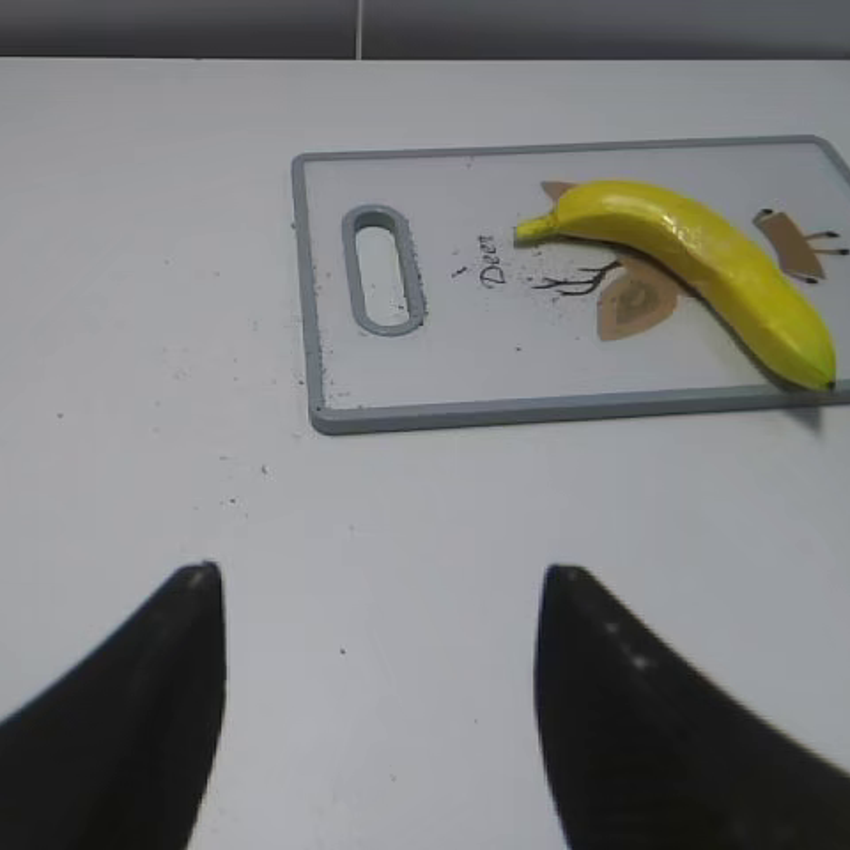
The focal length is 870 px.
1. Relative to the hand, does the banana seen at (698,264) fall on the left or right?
right
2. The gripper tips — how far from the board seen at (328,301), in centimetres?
36.8cm
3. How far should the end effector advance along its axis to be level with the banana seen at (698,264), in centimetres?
37.0cm
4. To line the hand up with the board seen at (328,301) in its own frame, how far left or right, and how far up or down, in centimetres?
left: 2.3cm, then down: 5.1cm
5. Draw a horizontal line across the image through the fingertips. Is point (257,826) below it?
yes
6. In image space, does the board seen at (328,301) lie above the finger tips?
yes
